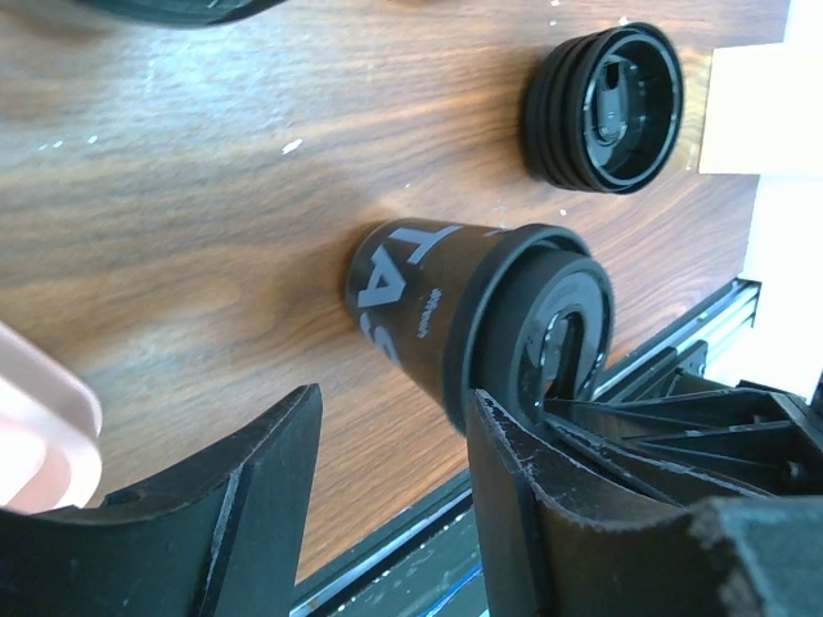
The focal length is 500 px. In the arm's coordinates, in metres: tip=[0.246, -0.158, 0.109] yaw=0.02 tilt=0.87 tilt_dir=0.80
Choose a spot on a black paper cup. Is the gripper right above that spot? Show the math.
Black paper cup: at (405, 302)
Where the gripper would land: (252, 319)
Offset right in the image ~ 0.039 m
Offset up in the image ~ 0.013 m
Image right, in the arm's axes = (cos(yaw), sin(yaw)) = (cos(0.02), sin(0.02)) = (1.000, 0.020)
Image up, in the arm's axes = (-sin(yaw), cos(yaw)) = (-0.020, 1.000)
Move = offset right * image right + offset up * image up = 0.039 * (1.000, 0.020) + 0.013 * (-0.020, 1.000) = (0.039, 0.014) m
New position = tip + move = (0.246, -0.158) + (0.039, 0.014) = (0.285, -0.144) m
Length of the move = sqrt(0.039**2 + 0.014**2) = 0.041 m
Lined up (within 0.02 m)? 0.041 >= 0.02, so no
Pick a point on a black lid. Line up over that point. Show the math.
Black lid: at (605, 90)
Where the gripper would land: (252, 319)
Offset right in the image ~ 0.196 m
Offset up in the image ~ 0.110 m
Image right, in the arm's axes = (cos(yaw), sin(yaw)) = (cos(0.02), sin(0.02)) = (1.000, 0.020)
Image up, in the arm's axes = (-sin(yaw), cos(yaw)) = (-0.020, 1.000)
Move = offset right * image right + offset up * image up = 0.196 * (1.000, 0.020) + 0.110 * (-0.020, 1.000) = (0.194, 0.114) m
New position = tip + move = (0.246, -0.158) + (0.194, 0.114) = (0.440, -0.044) m
Length of the move = sqrt(0.194**2 + 0.114**2) = 0.225 m
Lined up already (within 0.02 m)? 0.225 >= 0.02, so no
